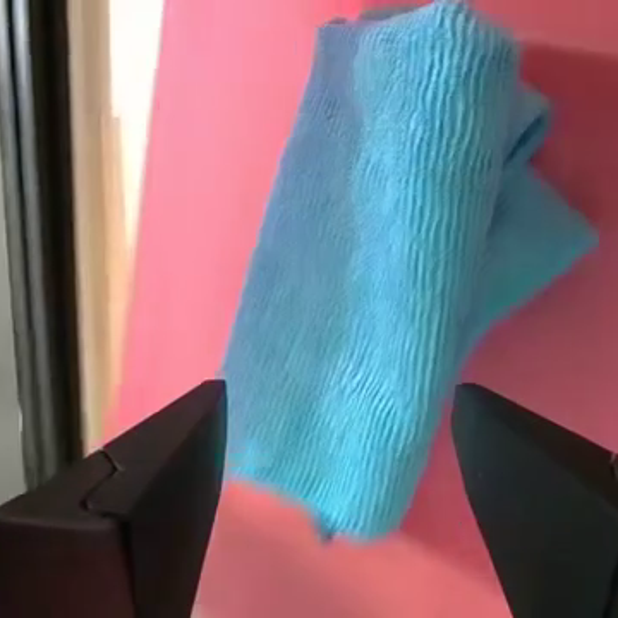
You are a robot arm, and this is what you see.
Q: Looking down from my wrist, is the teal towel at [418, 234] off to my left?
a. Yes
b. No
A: b
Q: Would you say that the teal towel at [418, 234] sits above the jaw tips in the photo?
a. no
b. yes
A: b
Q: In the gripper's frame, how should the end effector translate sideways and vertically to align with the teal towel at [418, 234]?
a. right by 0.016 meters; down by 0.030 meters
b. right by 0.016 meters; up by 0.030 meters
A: b
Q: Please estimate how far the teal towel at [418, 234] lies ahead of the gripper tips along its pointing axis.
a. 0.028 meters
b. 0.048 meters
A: a
